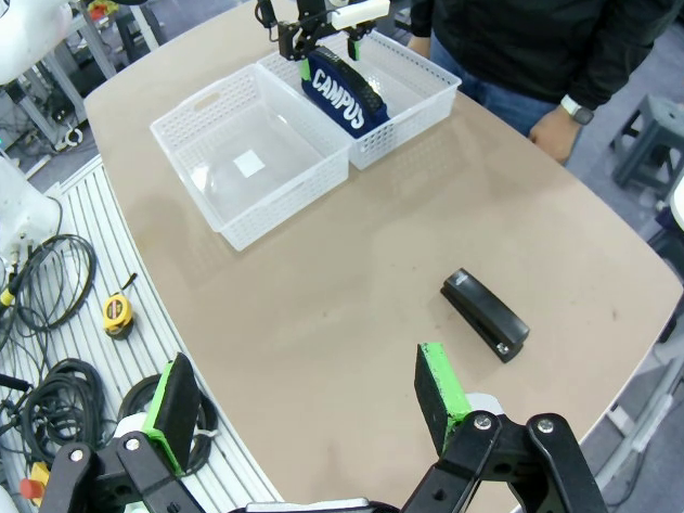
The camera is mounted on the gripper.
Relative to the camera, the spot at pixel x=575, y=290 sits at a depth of 44.8cm.
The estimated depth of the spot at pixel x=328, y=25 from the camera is 46.6cm.
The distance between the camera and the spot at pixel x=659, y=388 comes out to 113.8cm.
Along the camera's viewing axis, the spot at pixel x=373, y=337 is 45.2cm out.
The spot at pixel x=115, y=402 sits 58.3cm from the camera.
